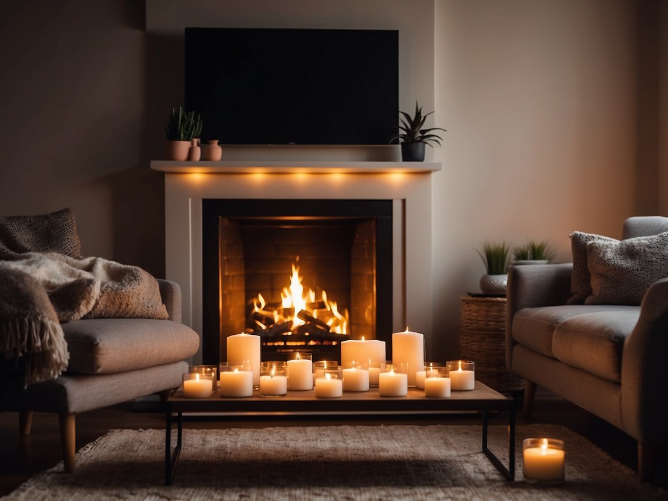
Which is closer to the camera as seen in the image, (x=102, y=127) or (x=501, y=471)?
(x=501, y=471)

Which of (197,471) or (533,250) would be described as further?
(533,250)

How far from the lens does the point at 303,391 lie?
86.2 inches

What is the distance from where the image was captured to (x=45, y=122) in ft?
12.5

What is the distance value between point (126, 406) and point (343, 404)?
67.6 inches

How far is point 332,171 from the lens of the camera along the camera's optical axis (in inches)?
144

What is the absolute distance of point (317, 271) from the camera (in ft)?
13.0

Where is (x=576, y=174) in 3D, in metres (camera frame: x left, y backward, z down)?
(-1.32, -4.00, -0.42)

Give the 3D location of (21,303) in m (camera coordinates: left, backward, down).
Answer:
(0.94, -2.21, 0.16)

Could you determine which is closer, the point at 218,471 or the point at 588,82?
the point at 218,471

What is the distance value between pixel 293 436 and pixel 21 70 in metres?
2.43

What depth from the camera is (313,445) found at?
2.62 metres

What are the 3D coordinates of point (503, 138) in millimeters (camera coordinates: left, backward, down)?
(-919, -3976, -607)

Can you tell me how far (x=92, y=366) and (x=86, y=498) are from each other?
0.44 metres

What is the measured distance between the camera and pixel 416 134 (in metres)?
3.81

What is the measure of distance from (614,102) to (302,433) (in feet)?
8.36

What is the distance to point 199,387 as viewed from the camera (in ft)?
6.87

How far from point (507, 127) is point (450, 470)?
225 centimetres

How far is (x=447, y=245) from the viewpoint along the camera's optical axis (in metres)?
3.96

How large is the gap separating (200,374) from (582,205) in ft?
8.62

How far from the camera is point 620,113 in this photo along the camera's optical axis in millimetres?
4017
